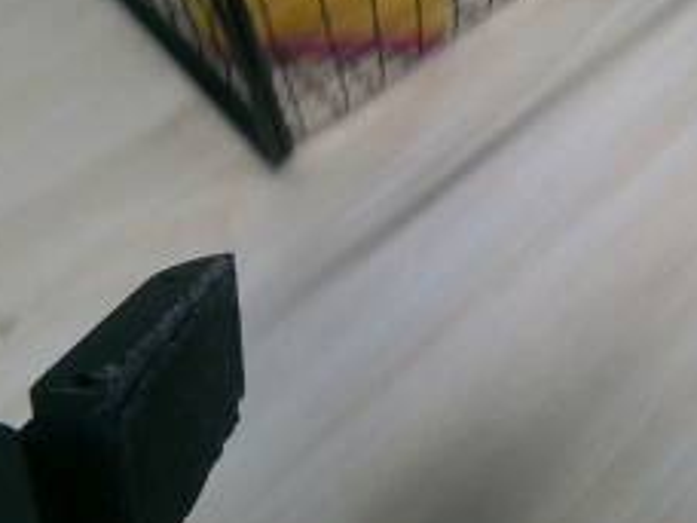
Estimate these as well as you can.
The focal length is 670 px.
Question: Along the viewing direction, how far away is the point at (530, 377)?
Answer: 15 cm.

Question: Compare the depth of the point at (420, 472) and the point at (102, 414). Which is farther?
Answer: The point at (420, 472).

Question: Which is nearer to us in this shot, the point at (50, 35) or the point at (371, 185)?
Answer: The point at (371, 185).

